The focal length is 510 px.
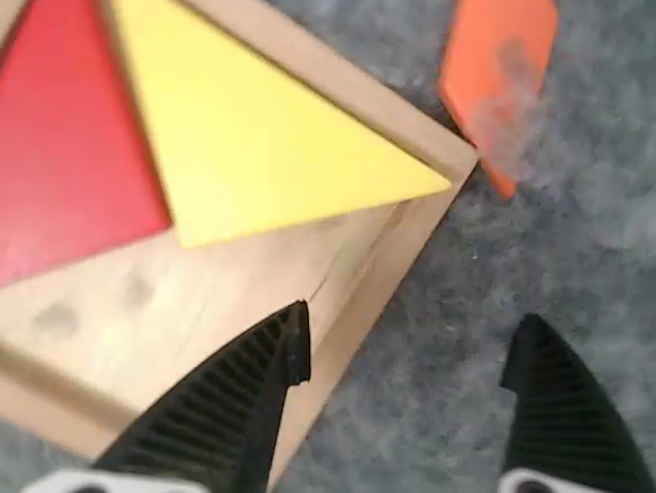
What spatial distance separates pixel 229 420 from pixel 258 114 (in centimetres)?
7.1

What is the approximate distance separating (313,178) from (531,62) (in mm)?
65

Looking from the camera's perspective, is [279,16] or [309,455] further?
[309,455]

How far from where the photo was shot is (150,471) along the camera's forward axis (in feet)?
0.257

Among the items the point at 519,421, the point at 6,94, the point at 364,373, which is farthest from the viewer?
the point at 364,373

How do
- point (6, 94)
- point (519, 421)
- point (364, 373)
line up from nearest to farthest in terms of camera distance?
point (519, 421), point (6, 94), point (364, 373)

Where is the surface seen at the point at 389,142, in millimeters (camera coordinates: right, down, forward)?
(15, -26, 128)

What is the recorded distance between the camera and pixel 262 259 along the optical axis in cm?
14.3

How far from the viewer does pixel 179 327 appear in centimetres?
14.5

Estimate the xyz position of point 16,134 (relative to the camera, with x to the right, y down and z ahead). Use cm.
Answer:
(-7.4, -2.7, 12.6)

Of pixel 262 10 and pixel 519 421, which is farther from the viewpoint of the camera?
pixel 262 10

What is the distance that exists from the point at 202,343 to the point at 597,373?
11.7 centimetres

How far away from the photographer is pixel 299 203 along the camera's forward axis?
12.9 cm

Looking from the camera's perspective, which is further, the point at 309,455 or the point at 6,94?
the point at 309,455

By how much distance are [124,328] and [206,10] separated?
0.085 metres

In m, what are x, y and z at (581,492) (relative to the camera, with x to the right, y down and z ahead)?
(0.036, 0.035, 0.072)

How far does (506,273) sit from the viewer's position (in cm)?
14.7

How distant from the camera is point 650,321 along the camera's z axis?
151mm

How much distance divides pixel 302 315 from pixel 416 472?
70 mm

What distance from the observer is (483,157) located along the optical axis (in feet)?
0.446

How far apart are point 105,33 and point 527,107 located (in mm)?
108

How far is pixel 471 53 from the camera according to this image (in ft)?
0.428

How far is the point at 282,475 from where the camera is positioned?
15.4 centimetres
